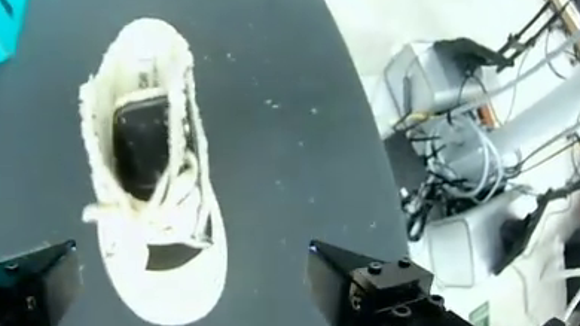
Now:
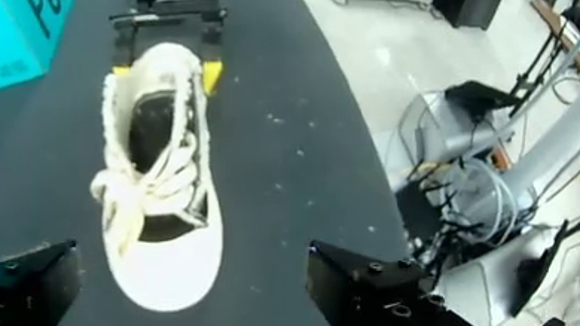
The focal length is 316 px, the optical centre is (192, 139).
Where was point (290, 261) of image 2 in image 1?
[289, 261]
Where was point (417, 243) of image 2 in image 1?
[403, 194]
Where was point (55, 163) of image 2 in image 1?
[34, 161]
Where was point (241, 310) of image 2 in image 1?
[242, 311]
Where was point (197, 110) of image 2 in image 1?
[193, 120]
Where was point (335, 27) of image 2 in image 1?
out of view
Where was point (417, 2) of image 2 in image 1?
out of view
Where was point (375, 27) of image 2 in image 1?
out of view
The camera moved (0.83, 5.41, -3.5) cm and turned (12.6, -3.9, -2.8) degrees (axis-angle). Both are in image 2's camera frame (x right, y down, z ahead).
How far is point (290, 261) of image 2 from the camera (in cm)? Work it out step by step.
Same point in image 1: (289, 261)
Lens distortion: too large to triangulate
Depth: about 24.5 cm
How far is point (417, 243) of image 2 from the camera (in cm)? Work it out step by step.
Same point in image 1: (403, 194)
Lens distortion: too large to triangulate
Depth: about 76.3 cm
